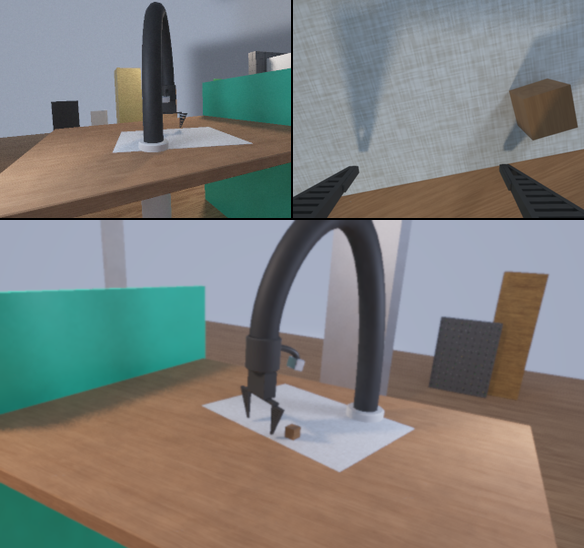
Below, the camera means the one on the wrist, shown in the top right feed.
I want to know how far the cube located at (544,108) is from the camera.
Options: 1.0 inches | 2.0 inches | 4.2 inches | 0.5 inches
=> 4.2 inches
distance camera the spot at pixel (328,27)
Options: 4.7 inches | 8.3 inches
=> 4.7 inches
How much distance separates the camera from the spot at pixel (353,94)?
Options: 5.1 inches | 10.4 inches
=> 5.1 inches
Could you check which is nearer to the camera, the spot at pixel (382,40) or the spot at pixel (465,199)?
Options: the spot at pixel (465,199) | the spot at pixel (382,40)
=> the spot at pixel (382,40)
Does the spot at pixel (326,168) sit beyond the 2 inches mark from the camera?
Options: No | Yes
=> Yes
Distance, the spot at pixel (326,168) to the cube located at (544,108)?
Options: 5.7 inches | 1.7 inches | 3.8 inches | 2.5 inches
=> 5.7 inches
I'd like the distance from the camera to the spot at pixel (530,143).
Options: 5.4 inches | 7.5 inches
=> 5.4 inches
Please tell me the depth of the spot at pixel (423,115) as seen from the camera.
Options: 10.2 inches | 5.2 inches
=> 5.2 inches
